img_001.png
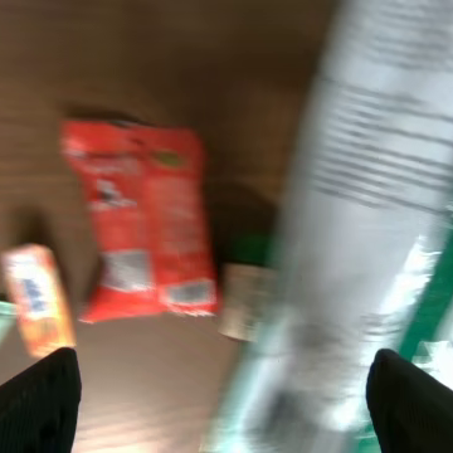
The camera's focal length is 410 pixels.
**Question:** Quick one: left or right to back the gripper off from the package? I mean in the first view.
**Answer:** right

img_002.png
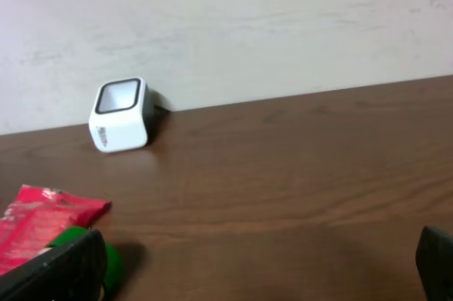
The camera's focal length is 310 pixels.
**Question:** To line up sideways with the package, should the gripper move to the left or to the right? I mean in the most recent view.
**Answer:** left

